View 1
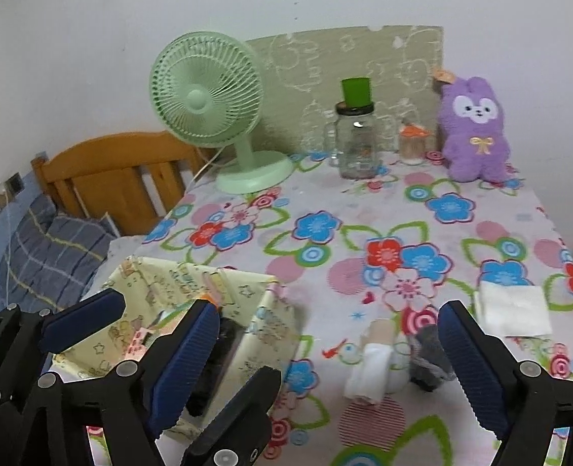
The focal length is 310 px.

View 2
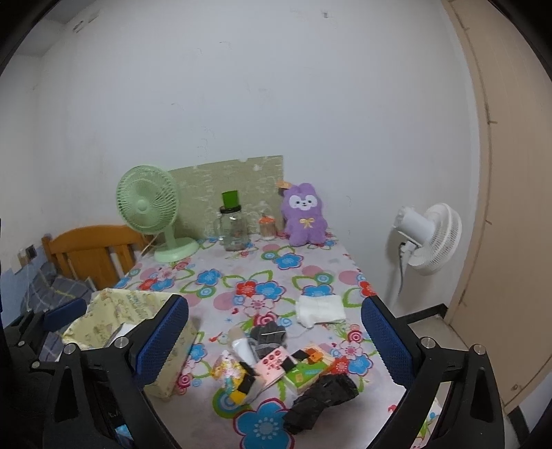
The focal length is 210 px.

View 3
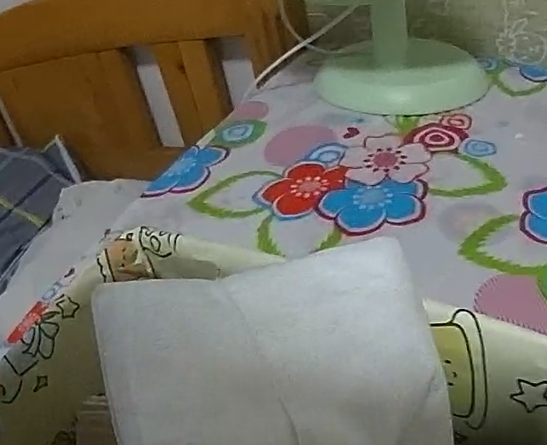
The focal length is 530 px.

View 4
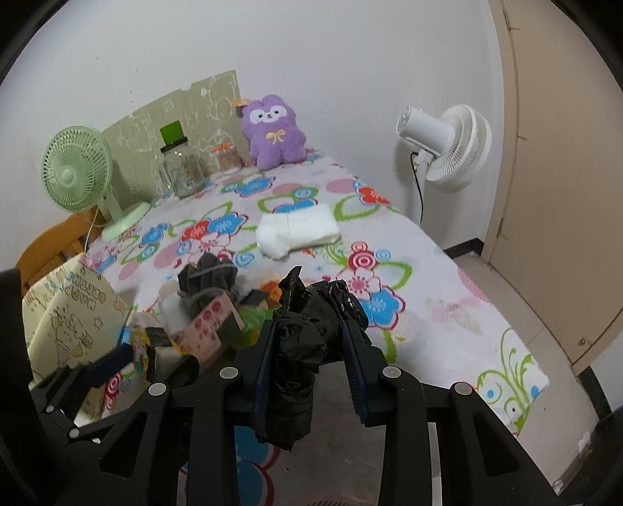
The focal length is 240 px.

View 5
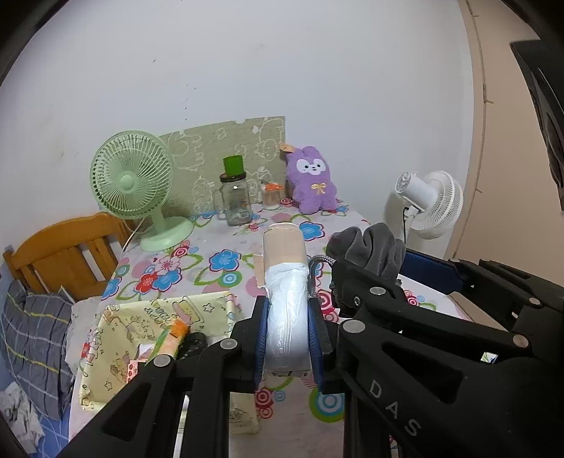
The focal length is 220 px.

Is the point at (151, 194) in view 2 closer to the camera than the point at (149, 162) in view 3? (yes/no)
Yes

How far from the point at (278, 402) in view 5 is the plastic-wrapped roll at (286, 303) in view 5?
19.9 cm

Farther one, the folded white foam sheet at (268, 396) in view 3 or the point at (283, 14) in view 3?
The point at (283, 14) in view 3

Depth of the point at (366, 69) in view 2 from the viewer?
57.3 cm

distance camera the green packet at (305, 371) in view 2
24.4 cm

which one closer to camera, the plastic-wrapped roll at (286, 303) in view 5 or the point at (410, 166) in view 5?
The plastic-wrapped roll at (286, 303) in view 5

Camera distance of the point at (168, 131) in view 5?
55.8 cm

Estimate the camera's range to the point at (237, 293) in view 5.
38.2 cm

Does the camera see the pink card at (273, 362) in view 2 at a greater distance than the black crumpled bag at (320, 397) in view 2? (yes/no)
Yes

